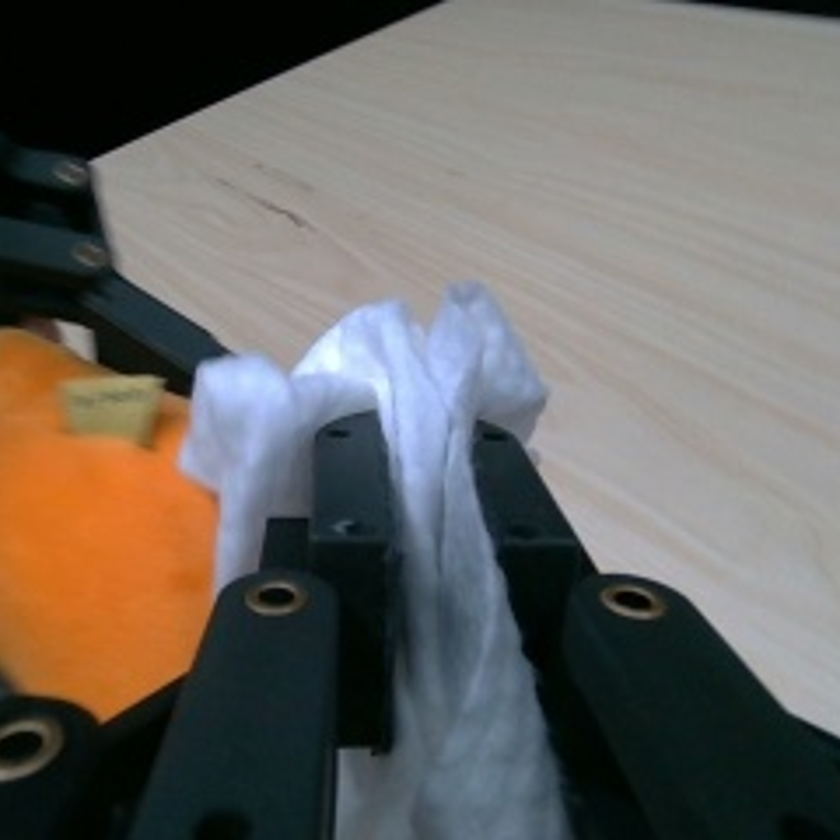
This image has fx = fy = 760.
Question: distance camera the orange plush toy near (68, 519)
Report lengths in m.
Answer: I'd say 0.106 m.

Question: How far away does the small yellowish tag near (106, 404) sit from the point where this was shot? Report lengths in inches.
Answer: 4.3 in from the camera.

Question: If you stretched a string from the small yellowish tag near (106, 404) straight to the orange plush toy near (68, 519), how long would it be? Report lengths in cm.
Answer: They're about 1.7 cm apart.

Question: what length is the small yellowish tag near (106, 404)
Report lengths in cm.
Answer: 1.4 cm, roughly.

